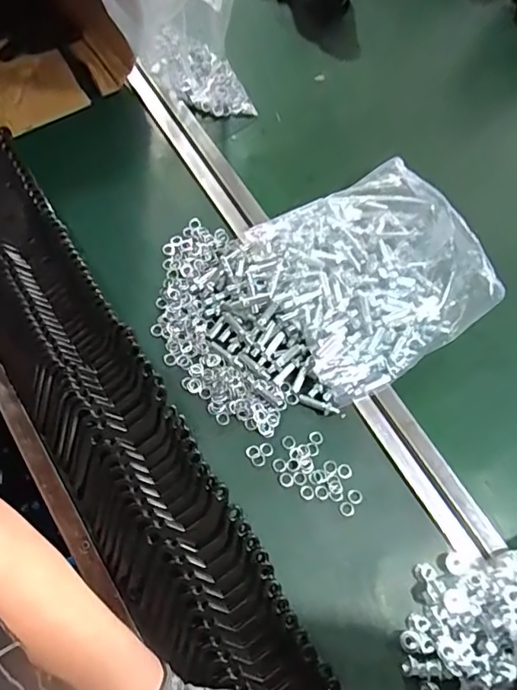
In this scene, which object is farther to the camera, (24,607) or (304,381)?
(304,381)

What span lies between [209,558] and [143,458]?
99 mm

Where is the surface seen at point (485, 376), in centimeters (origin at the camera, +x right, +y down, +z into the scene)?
(21.2, 3.5, 53.9)

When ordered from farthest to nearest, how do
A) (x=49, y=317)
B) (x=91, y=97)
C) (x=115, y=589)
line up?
(x=91, y=97), (x=49, y=317), (x=115, y=589)

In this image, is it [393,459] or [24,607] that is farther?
[393,459]

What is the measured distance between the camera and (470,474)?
0.499 m

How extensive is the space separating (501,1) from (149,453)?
2.529ft

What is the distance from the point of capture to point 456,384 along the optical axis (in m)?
0.529

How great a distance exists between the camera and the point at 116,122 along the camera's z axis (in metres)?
0.616

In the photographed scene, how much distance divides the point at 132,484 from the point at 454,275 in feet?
1.161

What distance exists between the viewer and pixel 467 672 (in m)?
0.410

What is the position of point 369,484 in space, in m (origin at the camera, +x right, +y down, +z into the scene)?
(0.097, 0.128, 0.475)

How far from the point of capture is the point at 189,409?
478mm

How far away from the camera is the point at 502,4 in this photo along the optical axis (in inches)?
31.83

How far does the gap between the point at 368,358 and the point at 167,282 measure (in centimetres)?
20.6

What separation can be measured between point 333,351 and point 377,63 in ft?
1.350

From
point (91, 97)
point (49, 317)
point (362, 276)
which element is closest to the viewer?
point (49, 317)

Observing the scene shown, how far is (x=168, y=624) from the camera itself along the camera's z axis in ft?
1.259

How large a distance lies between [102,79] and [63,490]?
19.66 inches

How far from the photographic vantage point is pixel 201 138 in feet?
1.978

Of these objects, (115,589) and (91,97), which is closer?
(115,589)

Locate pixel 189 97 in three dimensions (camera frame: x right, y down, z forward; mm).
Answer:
(-83, -274, 629)

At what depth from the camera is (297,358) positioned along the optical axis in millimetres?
506
